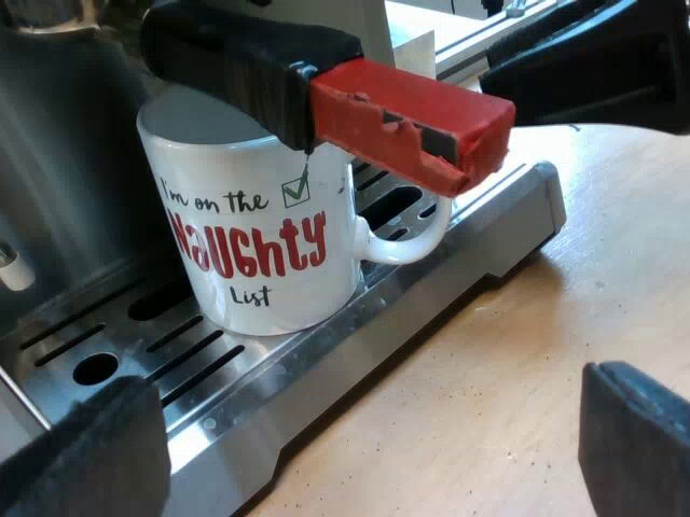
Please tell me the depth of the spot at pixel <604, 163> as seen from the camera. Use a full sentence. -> The spot at pixel <604, 163> is at a depth of 48.3 centimeters.
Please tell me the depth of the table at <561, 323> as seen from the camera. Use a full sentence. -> The table at <561, 323> is at a depth of 35.8 centimeters.
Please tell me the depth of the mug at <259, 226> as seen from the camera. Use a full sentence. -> The mug at <259, 226> is at a depth of 25.6 centimeters.
